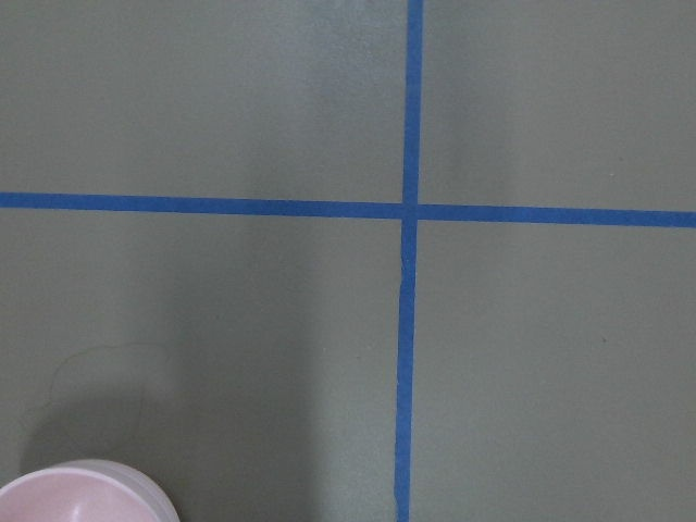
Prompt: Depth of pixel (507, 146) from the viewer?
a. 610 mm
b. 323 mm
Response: b. 323 mm

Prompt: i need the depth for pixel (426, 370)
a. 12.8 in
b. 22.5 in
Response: a. 12.8 in

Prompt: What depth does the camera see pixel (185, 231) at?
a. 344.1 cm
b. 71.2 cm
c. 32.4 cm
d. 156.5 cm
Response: c. 32.4 cm

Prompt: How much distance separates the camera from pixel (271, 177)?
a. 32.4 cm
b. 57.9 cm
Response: a. 32.4 cm

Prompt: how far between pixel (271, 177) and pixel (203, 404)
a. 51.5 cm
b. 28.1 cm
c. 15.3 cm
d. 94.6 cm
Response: c. 15.3 cm

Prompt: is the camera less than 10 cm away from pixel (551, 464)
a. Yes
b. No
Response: b. No

